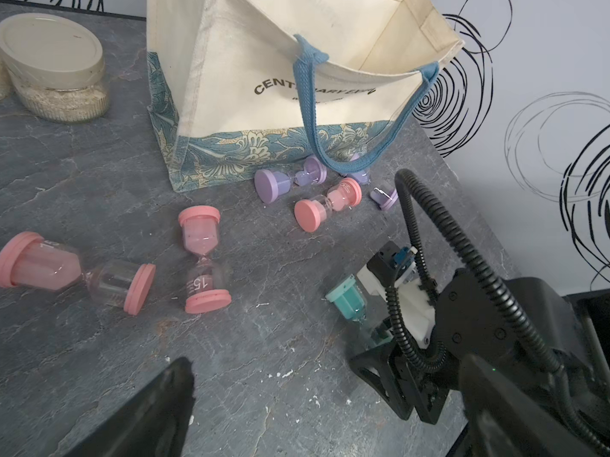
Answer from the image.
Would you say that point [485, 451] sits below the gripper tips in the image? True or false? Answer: true
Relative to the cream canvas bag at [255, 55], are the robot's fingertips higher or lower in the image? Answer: lower
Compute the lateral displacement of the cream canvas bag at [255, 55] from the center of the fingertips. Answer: left: 6.1 cm
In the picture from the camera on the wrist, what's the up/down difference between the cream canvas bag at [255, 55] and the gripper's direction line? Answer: up: 8.3 cm
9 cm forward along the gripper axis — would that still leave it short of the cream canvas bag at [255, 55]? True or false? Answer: true
